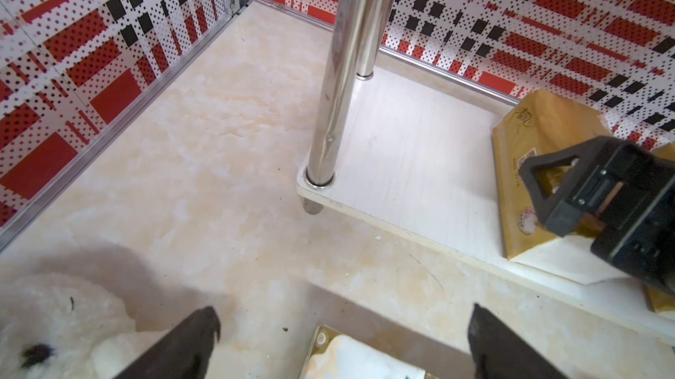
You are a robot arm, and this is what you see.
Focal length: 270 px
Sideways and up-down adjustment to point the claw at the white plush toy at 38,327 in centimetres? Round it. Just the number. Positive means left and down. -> [18, 6]
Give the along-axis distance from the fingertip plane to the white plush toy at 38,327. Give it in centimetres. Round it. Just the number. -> 4
